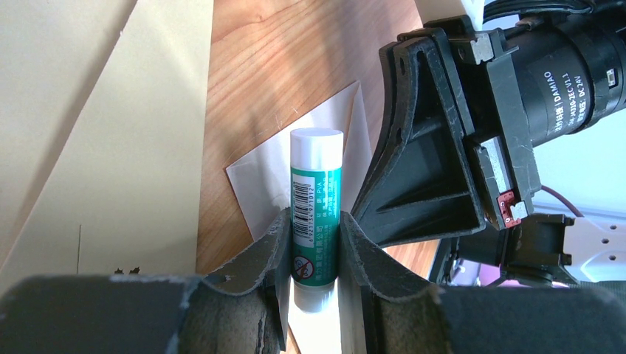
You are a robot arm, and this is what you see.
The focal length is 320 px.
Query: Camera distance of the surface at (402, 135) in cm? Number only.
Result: 14.9
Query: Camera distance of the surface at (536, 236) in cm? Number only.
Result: 38.9
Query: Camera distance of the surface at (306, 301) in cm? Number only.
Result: 12.7
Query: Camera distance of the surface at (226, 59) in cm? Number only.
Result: 11.5
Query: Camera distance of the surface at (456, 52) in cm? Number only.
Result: 13.0
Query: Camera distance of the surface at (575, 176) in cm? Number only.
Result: 65.5
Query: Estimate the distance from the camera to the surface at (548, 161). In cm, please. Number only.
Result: 65.9
